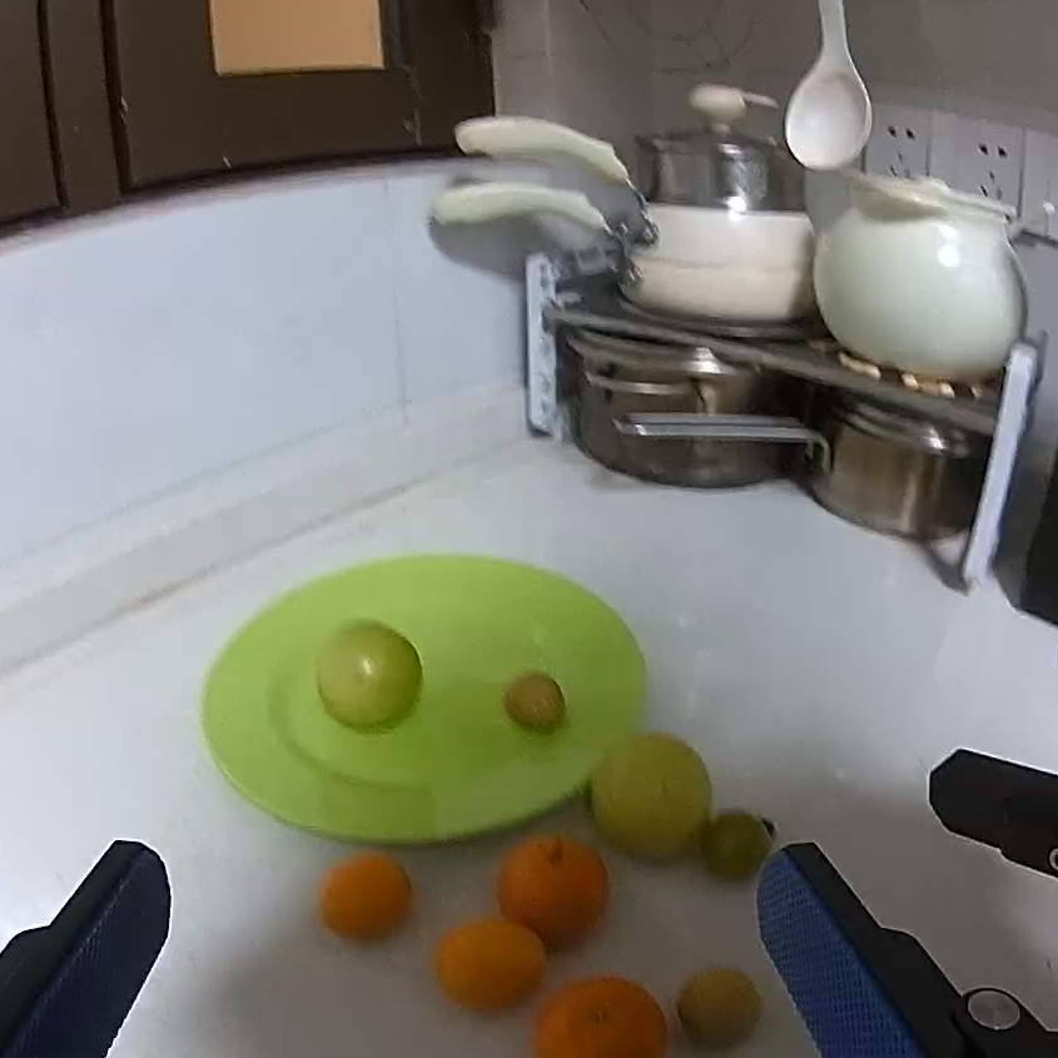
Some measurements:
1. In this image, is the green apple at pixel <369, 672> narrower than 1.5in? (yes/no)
no
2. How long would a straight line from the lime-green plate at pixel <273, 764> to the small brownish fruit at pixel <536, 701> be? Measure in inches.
Estimated: 4.9in.
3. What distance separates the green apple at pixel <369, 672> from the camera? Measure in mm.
346mm, roughly.
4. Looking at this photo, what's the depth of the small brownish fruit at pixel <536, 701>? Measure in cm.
It's 35.2cm away.
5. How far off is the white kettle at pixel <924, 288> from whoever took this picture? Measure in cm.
I'd say 37.3cm.
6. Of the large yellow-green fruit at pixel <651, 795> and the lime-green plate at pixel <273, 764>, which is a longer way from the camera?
I'd go with the lime-green plate.
